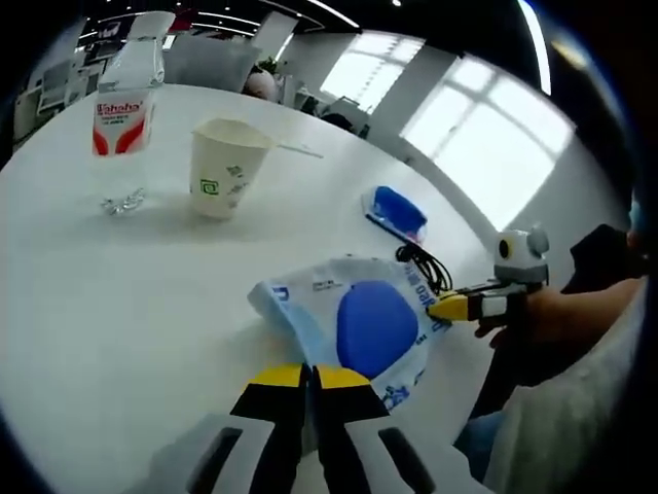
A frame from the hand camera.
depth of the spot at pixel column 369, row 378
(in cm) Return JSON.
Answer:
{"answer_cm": 12.8}
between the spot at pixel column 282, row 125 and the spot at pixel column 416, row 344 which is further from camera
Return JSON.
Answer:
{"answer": "spot at pixel column 282, row 125"}
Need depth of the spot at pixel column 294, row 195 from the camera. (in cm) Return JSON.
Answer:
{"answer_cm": 27.6}
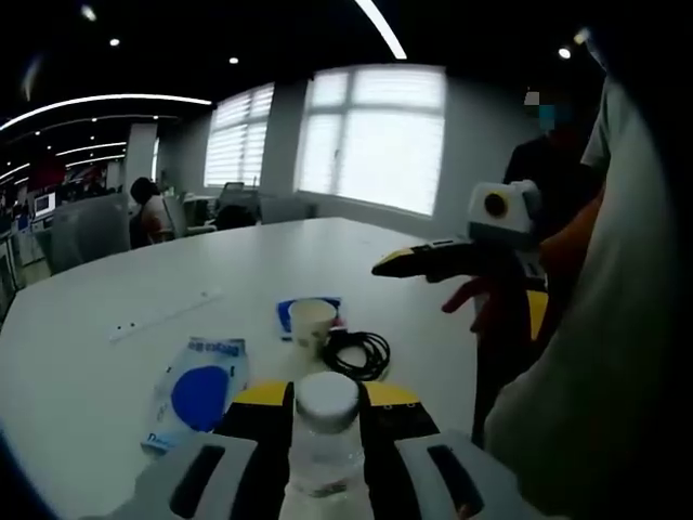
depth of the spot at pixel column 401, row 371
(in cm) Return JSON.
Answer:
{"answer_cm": 34.7}
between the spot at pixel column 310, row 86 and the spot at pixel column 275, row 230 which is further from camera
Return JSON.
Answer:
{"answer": "spot at pixel column 310, row 86"}
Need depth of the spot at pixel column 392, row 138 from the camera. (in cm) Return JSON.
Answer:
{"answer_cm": 206.3}
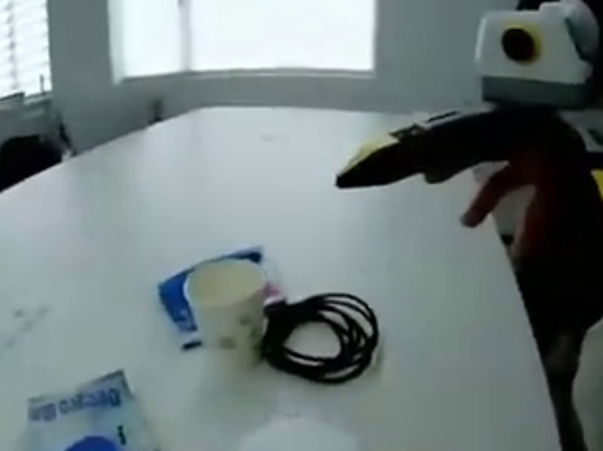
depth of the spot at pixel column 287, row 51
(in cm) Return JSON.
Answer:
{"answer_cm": 221.4}
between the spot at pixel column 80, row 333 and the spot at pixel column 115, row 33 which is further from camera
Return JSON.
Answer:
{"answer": "spot at pixel column 115, row 33"}
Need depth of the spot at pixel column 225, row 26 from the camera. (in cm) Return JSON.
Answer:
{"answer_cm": 226.0}
